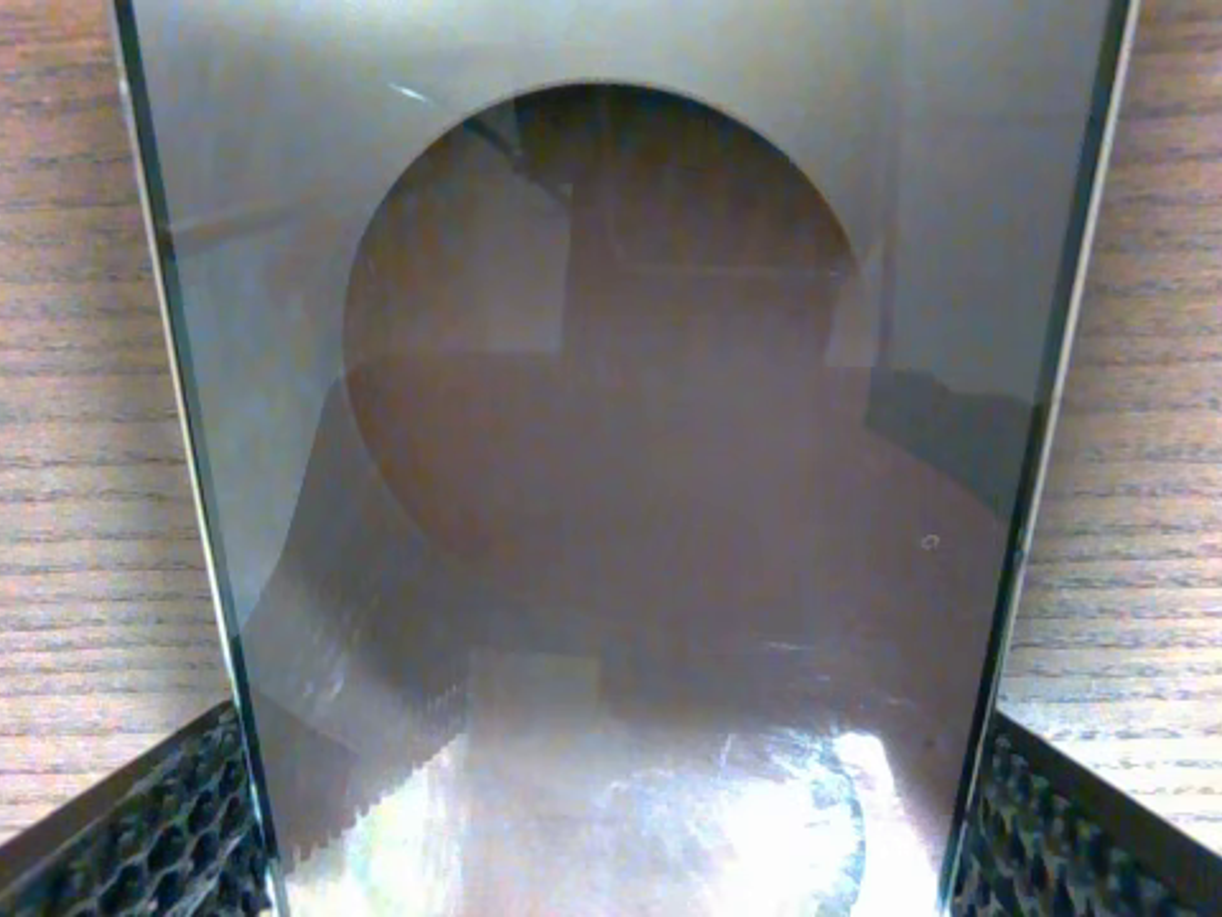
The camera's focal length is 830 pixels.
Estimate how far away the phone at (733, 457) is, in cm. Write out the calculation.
True size ≈ 8.1 cm
Opposite edges: (192, 457), (1045, 457)
Apparent size = 1045 - 192 = 853 px
Depth = focal length × true size / apparent size = 830 × 8.1 / 853 = 7.9 cm
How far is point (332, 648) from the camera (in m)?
0.08
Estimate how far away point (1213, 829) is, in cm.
10.0
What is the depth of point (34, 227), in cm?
7.7
